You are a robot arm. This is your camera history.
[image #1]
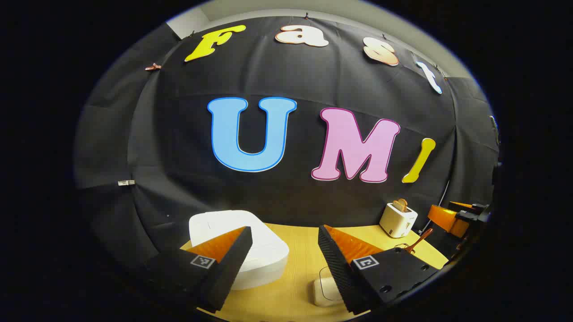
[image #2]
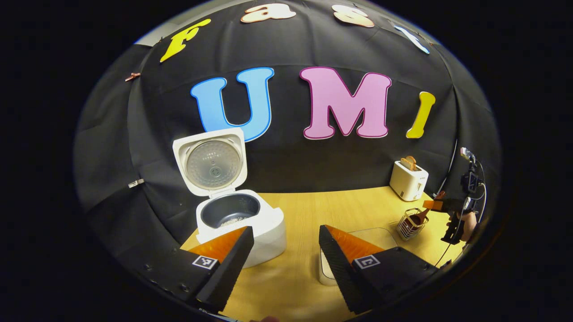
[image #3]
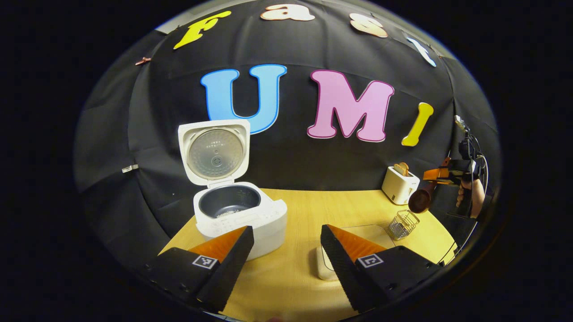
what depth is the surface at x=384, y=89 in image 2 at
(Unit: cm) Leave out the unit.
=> 37.7
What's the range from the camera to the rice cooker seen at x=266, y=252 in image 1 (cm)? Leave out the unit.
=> 27.7
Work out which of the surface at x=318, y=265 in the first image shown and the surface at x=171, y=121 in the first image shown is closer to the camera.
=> surface at x=318, y=265 in the first image shown
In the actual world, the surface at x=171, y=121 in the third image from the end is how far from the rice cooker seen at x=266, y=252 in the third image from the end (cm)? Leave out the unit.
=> 70.1
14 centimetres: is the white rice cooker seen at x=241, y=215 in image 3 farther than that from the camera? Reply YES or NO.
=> YES
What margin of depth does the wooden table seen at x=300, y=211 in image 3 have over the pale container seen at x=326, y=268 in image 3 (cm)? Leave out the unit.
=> 29.6
